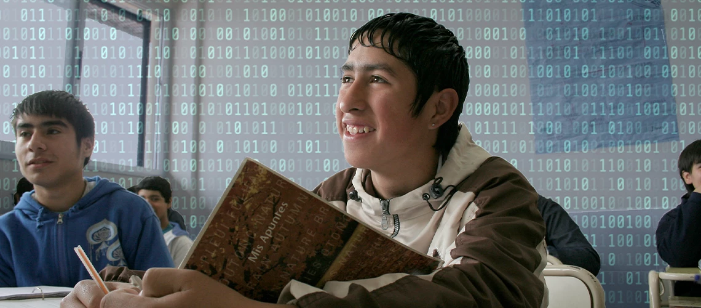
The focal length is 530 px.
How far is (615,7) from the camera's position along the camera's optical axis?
9.30 ft

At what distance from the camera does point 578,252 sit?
2.27 metres

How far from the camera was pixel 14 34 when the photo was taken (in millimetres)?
2670

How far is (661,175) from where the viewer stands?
8.70ft

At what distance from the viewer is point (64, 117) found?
152 centimetres

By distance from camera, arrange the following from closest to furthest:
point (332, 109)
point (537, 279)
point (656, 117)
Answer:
point (537, 279)
point (656, 117)
point (332, 109)

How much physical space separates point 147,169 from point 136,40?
85cm

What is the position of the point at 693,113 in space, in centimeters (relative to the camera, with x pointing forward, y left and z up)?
(263, -170, 20)

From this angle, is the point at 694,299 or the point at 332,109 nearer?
the point at 694,299

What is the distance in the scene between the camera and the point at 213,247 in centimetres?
47

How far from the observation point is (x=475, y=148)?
867 millimetres

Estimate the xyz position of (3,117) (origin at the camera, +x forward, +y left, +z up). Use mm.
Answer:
(2502, 1630, 169)

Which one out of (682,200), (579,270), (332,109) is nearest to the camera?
(579,270)

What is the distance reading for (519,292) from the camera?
60 centimetres

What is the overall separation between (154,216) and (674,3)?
2.71 meters

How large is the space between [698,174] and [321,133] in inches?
78.4

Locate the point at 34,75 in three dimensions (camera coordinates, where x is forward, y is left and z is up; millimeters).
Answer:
(2709, 1611, 399)

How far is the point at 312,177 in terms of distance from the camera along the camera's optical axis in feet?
10.9

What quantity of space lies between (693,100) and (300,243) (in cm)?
279

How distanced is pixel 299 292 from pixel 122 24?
3.35 m

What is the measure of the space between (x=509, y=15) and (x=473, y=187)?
8.20ft
